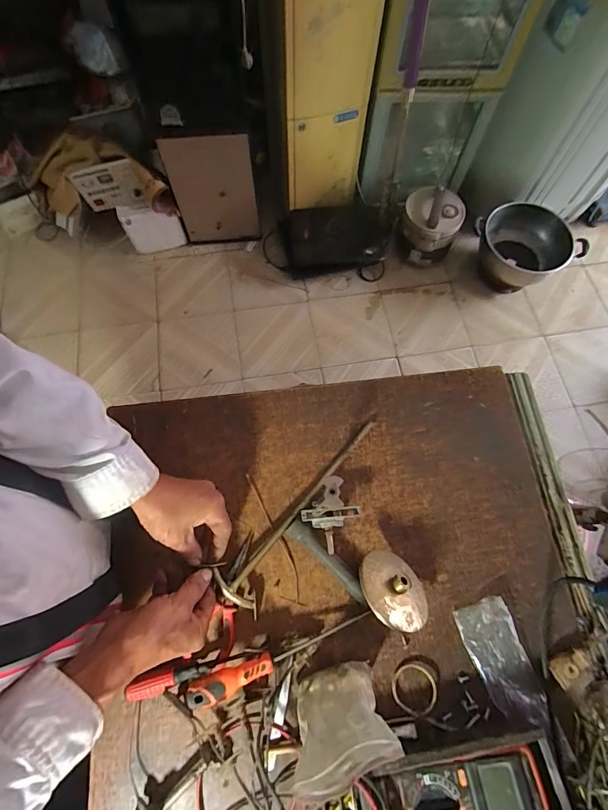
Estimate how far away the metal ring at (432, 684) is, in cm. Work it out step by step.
Edge pixels: (414, 661), (414, 718)
Actual size ≈ 6.6 cm
Apparent size = 718 - 661 = 57 px
Focal length ≈ 390 px
Depth = focal length · actual size / apparent size = 390 · 6.6 / 57 = 45.2 cm
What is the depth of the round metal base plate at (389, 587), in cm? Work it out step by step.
Edge pixels: (366, 554), (421, 630)
Actual size ≈ 10.9 cm
Apparent size = √((421 - 366)² + (630 - 554)²) = 94 px
Depth = focal length · actual size / apparent size = 390 · 10.9 / 94 = 45.2 cm
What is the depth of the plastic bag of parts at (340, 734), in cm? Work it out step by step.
Edge pixels: (341, 664), (341, 794)
Actual size ≈ 13.0 cm
Apparent size = 794 - 664 = 130 px
Depth = focal length · actual size / apparent size = 390 · 13.0 / 130 = 39.0 cm
